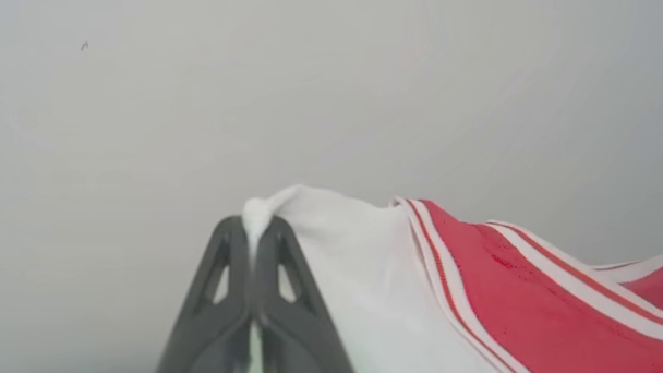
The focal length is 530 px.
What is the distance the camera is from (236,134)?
535 mm

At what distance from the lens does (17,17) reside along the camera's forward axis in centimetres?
41.9

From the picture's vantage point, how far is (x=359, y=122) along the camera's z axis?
1.848ft

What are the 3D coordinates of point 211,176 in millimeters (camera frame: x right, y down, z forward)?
(-128, -11, 556)

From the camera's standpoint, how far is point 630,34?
58.3 cm

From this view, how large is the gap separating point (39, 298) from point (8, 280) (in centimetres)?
4.2

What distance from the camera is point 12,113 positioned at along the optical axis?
0.463 m

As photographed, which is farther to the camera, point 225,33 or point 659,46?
point 659,46

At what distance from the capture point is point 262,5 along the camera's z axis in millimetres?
469

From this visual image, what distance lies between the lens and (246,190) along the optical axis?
57.6 cm

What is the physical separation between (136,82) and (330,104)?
0.625 feet

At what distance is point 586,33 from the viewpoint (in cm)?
56.9

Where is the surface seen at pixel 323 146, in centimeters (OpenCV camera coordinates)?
(-1.0, -4.2, 57.0)

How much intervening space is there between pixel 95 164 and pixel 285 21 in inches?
9.24

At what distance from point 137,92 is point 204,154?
3.67 inches

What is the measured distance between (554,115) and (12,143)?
1.862ft

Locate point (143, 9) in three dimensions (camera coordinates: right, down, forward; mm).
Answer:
(-162, -153, 444)

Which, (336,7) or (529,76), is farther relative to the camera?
(529,76)

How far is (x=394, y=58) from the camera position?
531 mm

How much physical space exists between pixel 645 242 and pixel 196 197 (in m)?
0.621
